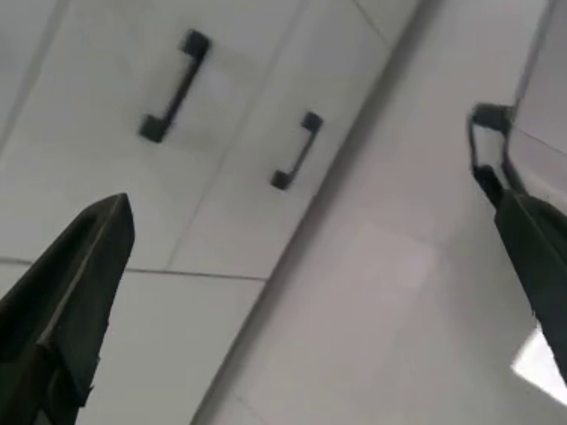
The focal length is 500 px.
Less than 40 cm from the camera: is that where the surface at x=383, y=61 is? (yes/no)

no

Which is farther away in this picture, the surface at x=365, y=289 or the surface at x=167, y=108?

the surface at x=365, y=289

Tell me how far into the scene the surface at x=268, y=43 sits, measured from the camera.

about 51.8 cm

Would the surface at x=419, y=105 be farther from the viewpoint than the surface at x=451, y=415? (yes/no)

yes

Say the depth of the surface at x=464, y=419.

about 67.8 cm

